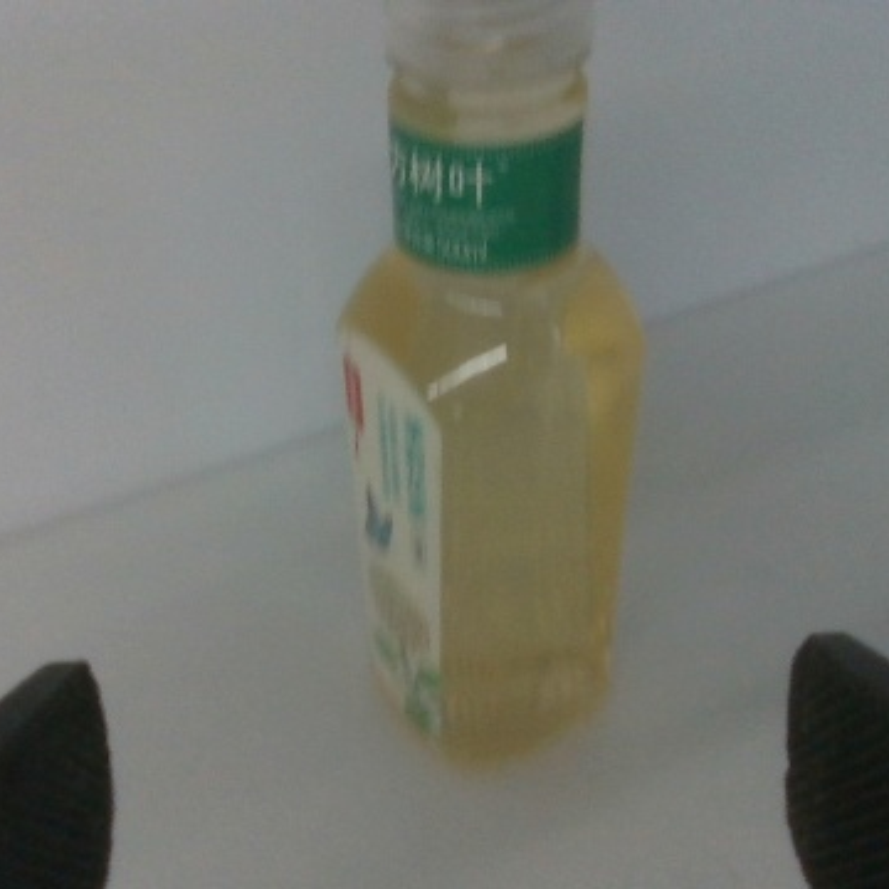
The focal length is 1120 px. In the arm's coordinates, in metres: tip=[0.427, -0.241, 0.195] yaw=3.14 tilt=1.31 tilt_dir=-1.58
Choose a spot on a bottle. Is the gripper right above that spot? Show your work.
Bottle: at (487, 324)
Spot straight below the gripper: below the picture
Error right in the picture ≈ 0.012 m
Error up in the picture ≈ 0.131 m
Picture right, in the arm's axes = (cos(yaw), sin(yaw)) = (cos(3.14), sin(3.14)) = (-1.000, 0.002)
Picture up, in the arm's axes = (-sin(yaw), cos(yaw)) = (-0.002, -1.000)
Move = error right × picture right + error up × picture up = 0.012 × (-1.000, 0.002) + 0.131 × (-0.002, -1.000) = (-0.012, -0.131) m
Target = tip + move = (0.427, -0.241) + (-0.012, -0.131) = (0.415, -0.372) m
Length of the move = √((-0.012)² + (-0.131)²) = 0.132 m
Lined up (within 0.02 m)? 0.132 ≥ 0.02, so no
